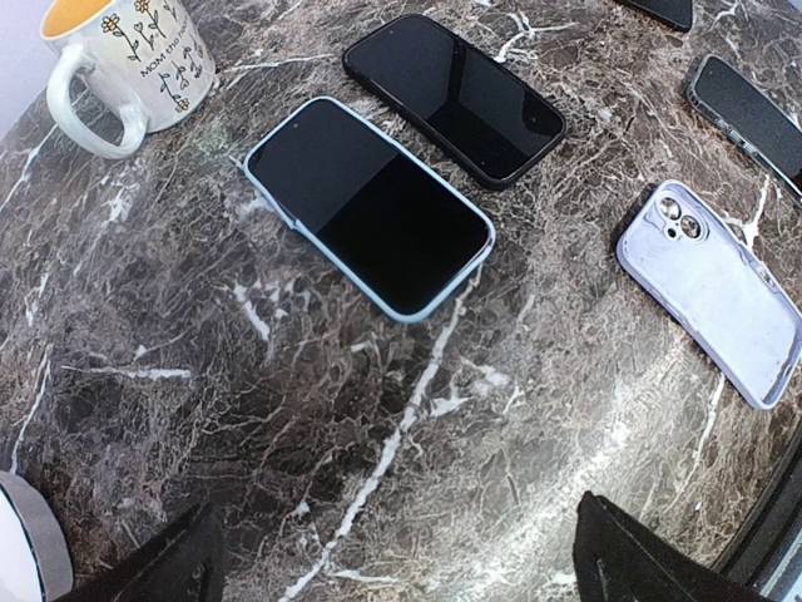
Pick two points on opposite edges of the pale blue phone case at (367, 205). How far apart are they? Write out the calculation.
Physical size ≈ 7.7 cm
Edges: (324, 254), (413, 155)
Apparent size = sqrt((413 - 324)^2 + (254 - 155)^2) = 133 px
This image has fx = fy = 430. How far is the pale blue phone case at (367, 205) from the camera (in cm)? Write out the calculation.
Distance from the camera = focal length * physical size / apparent size = 430 * 7.7 / 133 = 24.9 cm
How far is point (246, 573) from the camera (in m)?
0.205
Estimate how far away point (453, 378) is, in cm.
22.1
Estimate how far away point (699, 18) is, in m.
0.269
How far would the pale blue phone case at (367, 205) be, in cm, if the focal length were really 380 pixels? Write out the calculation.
Distance from the camera = focal length * physical size / apparent size = 380 * 7.7 / 133 = 22.0 cm
